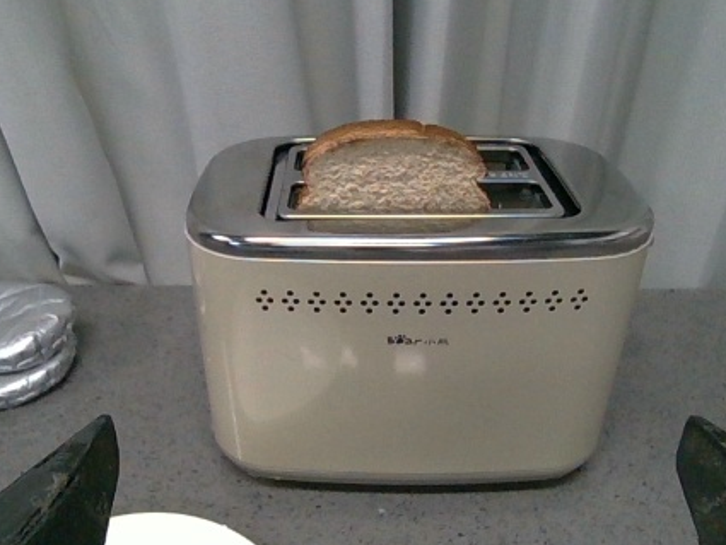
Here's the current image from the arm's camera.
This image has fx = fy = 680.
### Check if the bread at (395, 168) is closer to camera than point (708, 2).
Yes.

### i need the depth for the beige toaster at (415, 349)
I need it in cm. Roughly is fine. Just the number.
37

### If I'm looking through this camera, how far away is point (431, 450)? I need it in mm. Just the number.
404

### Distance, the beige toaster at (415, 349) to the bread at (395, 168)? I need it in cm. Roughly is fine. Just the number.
10

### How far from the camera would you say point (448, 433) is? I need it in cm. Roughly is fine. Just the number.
40

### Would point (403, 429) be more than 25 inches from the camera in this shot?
No.

